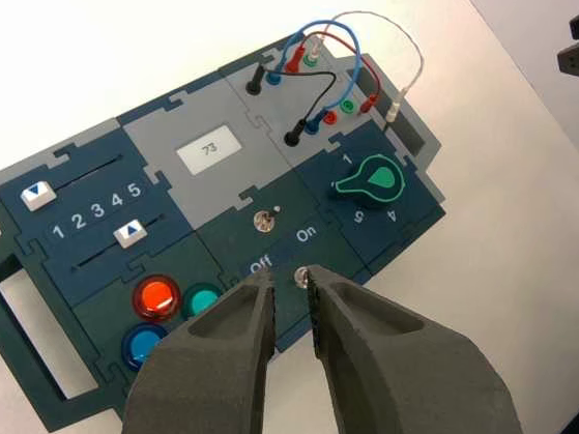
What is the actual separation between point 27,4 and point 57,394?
38.2 centimetres

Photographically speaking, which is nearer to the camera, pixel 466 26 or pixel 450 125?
pixel 450 125

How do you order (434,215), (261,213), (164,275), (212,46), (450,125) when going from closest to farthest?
(164,275) → (261,213) → (434,215) → (212,46) → (450,125)

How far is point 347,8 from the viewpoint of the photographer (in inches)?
22.42

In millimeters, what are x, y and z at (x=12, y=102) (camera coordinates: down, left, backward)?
(-107, 258, -397)

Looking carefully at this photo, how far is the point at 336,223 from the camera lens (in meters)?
0.372

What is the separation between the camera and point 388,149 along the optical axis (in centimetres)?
41.4

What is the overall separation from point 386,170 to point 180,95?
181mm

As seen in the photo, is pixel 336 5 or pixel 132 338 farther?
pixel 336 5

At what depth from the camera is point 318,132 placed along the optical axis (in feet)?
1.295

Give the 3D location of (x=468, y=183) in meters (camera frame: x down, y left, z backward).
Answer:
(-0.040, -0.211, -0.544)

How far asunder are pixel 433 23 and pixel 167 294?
1.713 feet

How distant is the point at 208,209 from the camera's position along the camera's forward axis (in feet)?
1.115

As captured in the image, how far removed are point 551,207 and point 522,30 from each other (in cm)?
24.6

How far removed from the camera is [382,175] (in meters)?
0.377

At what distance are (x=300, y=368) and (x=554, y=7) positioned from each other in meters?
0.547

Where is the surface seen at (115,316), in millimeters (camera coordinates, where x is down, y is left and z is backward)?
(67, 117, -295)

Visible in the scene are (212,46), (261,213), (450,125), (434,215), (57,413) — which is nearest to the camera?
(57,413)

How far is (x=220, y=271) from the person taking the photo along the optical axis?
1.077ft

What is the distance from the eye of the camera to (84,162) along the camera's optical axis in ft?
1.045

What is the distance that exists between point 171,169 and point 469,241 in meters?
0.348

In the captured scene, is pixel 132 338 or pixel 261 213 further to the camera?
pixel 261 213

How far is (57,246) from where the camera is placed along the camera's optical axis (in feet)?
0.968
